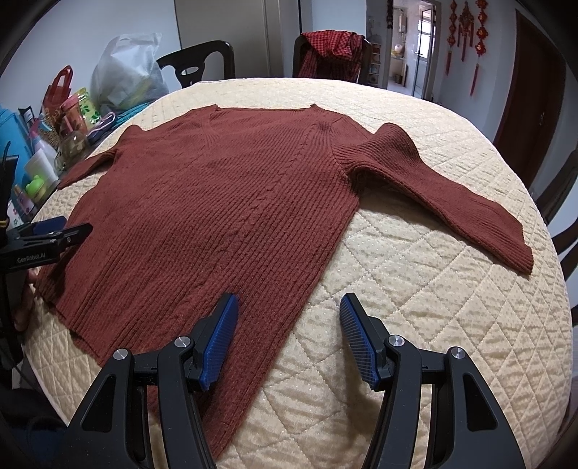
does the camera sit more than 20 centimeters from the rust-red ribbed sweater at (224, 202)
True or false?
False

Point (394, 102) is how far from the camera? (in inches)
Approx. 14.3 inches

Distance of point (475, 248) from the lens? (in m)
Approx. 0.134 meters

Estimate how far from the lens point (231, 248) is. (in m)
Approx. 0.137 meters

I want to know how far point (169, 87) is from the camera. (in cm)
Approx. 66.8 centimeters

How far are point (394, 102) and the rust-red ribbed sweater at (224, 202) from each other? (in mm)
Approx. 436 millimeters

